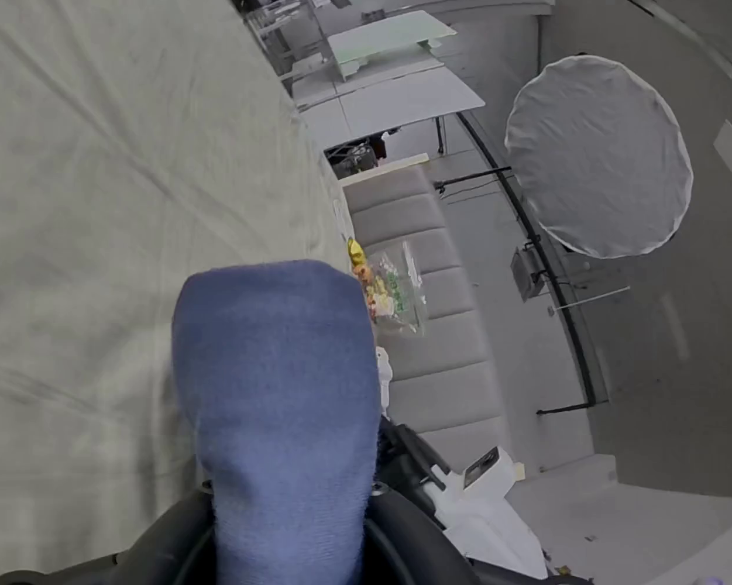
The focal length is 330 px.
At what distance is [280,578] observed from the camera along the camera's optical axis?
0.194 ft

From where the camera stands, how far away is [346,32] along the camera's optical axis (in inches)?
138.76

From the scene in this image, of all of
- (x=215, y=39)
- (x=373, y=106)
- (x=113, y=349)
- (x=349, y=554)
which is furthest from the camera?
(x=373, y=106)

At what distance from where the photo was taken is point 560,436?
18.686 feet

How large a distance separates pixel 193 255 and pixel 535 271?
6.692 m

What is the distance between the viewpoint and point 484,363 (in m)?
0.954

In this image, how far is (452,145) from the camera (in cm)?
840.3

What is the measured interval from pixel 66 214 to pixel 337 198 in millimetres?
1058

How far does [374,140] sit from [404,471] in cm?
401.9

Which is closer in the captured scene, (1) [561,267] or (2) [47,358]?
(2) [47,358]

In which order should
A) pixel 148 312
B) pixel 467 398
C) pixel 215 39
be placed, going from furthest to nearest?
pixel 467 398, pixel 215 39, pixel 148 312

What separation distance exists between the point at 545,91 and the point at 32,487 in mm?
1661

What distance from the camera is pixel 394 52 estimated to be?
3.476 metres

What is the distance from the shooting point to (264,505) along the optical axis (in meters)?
0.065

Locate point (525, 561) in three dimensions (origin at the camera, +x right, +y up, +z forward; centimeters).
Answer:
(13.6, -19.7, 18.5)

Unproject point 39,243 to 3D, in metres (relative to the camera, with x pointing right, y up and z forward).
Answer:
(-0.154, 0.029, 0.106)

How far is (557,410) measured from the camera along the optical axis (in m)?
5.792

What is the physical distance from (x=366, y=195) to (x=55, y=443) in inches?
50.14

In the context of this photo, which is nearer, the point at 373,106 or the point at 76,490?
the point at 76,490

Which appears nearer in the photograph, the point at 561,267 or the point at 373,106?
the point at 373,106

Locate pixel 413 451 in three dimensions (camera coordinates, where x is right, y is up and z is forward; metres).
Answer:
(0.041, -0.122, 0.242)

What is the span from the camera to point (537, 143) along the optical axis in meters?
1.260

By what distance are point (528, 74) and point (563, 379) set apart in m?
6.651
